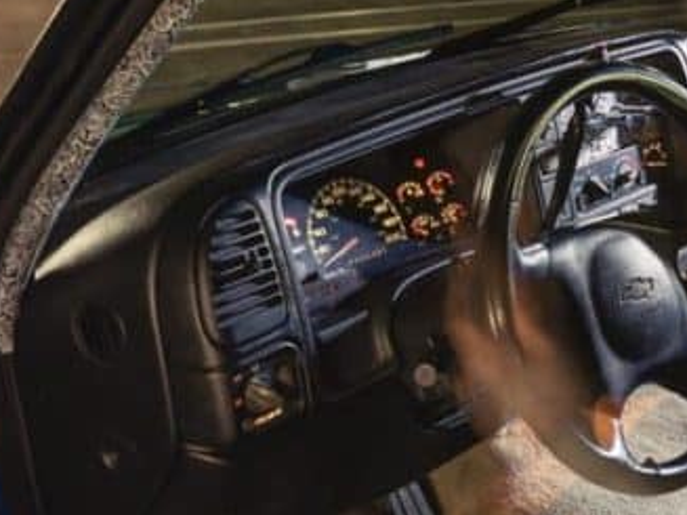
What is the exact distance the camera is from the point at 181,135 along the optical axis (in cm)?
205

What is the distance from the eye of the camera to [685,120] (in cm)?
190

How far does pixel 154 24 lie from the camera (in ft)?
3.58

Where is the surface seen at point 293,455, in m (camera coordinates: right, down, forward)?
(-0.08, 0.31, 2.06)

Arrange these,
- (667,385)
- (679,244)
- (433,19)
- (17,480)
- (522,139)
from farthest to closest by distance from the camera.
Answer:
(433,19) → (679,244) → (667,385) → (522,139) → (17,480)

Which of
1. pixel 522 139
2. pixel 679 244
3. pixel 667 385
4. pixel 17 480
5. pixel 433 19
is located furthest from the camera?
pixel 433 19

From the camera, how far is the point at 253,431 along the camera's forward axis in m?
1.94

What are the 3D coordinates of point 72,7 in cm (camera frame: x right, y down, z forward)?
(-22, -20, 110)

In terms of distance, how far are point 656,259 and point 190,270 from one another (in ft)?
2.46

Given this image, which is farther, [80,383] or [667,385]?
[667,385]

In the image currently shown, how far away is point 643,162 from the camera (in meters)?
2.58

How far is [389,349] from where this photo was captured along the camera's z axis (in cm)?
209

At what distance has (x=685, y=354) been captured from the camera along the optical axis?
2061 mm

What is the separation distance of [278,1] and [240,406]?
8.09 m

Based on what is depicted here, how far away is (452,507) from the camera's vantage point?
2.73 meters

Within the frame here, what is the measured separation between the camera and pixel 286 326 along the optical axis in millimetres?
1946

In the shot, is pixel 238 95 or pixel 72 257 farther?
pixel 238 95

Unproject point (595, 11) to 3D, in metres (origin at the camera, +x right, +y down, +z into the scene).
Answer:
(0.55, -0.54, 2.87)

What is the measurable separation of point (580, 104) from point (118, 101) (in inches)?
38.4

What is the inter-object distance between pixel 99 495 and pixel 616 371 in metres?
0.78

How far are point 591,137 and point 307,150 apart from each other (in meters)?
0.68

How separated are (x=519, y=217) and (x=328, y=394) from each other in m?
0.41

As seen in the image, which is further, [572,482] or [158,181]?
[572,482]
